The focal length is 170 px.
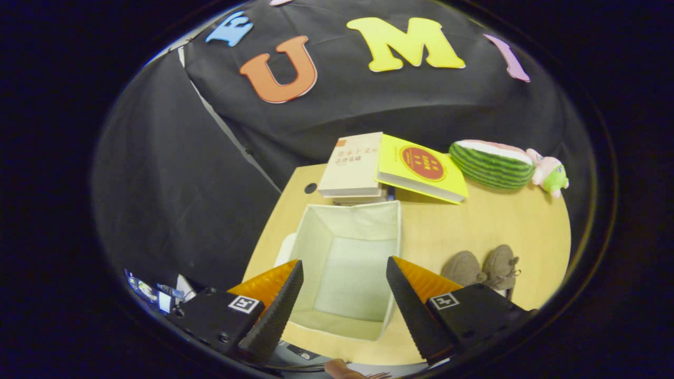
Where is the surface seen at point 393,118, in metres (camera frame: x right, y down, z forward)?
(0.192, -0.314, 0.554)

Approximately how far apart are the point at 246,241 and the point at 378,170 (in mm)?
873

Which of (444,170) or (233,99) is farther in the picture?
(233,99)

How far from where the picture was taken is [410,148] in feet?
1.454

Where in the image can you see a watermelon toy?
(493, 164)

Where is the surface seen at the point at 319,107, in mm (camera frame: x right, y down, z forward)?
(-86, -377, 581)

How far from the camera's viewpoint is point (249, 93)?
0.547m

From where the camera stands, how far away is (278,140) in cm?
74.2

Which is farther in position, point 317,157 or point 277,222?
point 317,157

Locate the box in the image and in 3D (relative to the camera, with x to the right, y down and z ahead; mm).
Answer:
(345, 263), at (8, 210, 400)

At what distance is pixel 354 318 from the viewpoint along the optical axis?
287 mm

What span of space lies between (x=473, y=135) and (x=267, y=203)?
117.7cm

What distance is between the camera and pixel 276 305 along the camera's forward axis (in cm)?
6.7

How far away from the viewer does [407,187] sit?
0.385 meters

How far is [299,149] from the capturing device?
769 mm

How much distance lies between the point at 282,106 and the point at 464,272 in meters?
0.873

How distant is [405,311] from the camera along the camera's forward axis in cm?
7.6

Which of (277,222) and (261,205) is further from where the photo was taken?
(261,205)

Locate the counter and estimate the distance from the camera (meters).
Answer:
(474, 226), 0.332 meters

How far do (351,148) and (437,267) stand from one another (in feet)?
1.538
